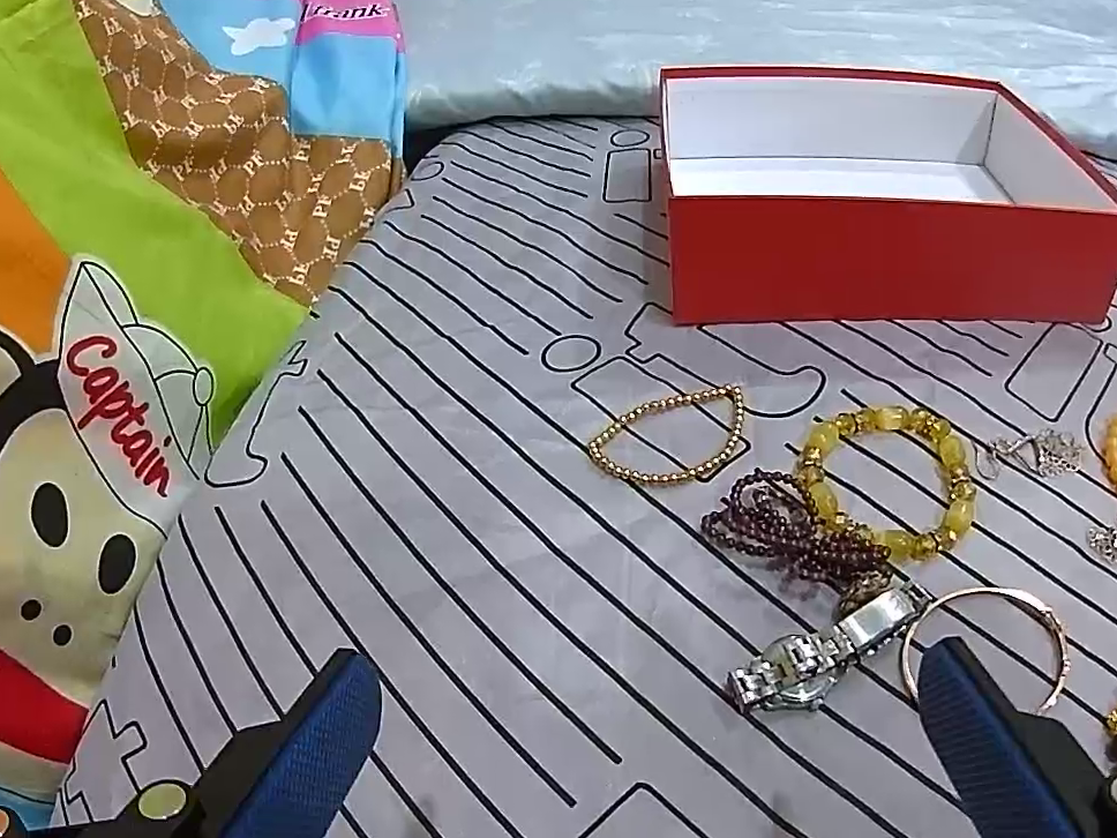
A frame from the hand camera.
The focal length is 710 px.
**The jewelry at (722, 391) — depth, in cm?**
Maybe 28.8 cm.

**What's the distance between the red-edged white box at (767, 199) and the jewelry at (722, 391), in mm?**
Roughly 81 mm.

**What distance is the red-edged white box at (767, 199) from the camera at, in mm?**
The depth is 271 mm.

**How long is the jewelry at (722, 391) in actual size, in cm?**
Maybe 6.1 cm.

